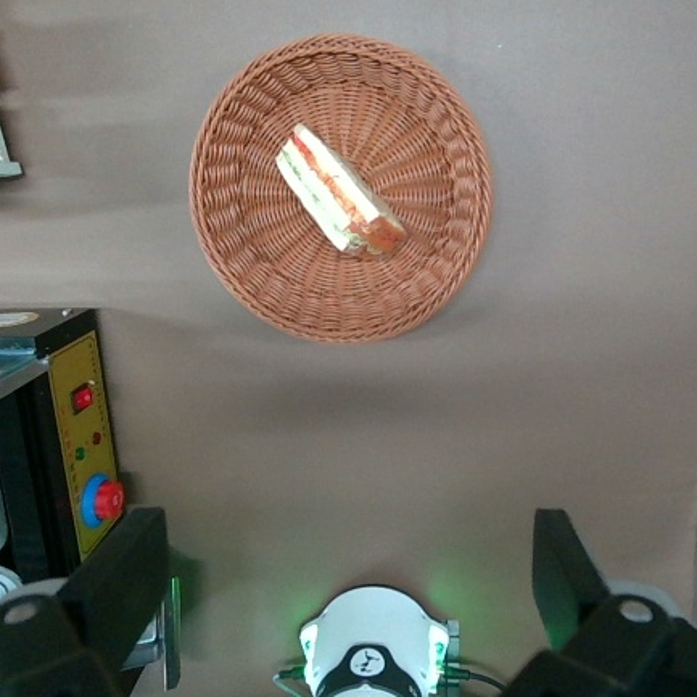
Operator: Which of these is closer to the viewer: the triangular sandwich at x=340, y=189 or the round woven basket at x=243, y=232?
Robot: triangular sandwich
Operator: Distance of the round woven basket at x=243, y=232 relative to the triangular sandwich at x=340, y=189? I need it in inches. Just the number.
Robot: 5.9
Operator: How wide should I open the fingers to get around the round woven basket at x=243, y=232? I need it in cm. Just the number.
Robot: 29.0
